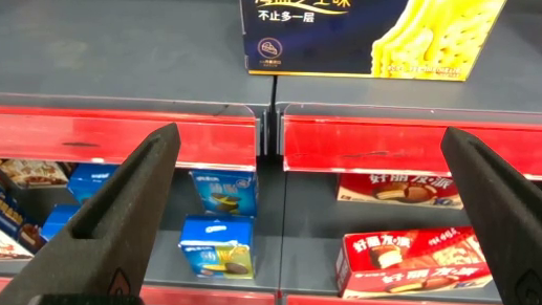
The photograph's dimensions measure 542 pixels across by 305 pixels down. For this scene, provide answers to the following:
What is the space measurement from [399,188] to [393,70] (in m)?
0.399

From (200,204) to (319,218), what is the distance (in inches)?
8.51

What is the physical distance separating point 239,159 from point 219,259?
29.8 cm

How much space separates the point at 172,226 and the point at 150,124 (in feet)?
1.353

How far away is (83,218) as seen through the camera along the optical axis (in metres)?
0.081

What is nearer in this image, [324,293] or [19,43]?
[19,43]

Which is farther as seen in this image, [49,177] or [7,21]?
[49,177]

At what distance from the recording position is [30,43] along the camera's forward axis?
29.0 centimetres

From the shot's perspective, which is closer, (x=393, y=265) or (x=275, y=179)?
(x=393, y=265)

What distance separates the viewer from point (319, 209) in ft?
2.044

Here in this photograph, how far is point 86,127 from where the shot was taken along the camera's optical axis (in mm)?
244

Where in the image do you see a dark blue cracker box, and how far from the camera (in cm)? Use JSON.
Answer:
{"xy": [375, 16], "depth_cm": 20.9}

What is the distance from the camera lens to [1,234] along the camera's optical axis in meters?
0.501

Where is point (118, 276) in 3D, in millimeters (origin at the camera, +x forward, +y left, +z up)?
(79, 34, -28)

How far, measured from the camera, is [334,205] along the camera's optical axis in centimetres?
62.5

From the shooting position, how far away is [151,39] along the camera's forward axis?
0.939ft

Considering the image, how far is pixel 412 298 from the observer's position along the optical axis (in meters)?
0.521

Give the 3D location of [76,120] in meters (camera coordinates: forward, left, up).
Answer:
(0.242, 0.135, 0.023)
